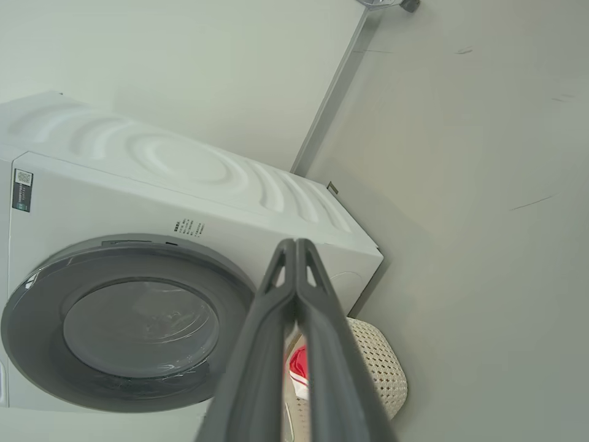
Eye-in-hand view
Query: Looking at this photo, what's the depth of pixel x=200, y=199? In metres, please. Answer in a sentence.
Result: The distance between the lens and pixel x=200, y=199 is 0.537 metres.
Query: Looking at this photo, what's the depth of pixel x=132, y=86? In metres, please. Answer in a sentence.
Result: The distance between the lens and pixel x=132, y=86 is 0.883 metres.
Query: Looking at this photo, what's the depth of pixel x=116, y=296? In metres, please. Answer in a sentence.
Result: The distance between the lens and pixel x=116, y=296 is 0.533 metres.
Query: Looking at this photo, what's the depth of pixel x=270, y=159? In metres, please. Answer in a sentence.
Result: The distance between the lens and pixel x=270, y=159 is 1.080 metres.
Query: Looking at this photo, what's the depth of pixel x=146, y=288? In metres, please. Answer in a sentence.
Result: The distance between the lens and pixel x=146, y=288 is 0.554 metres.
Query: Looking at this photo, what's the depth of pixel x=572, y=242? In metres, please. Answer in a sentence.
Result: The distance between the lens and pixel x=572, y=242 is 0.394 metres.
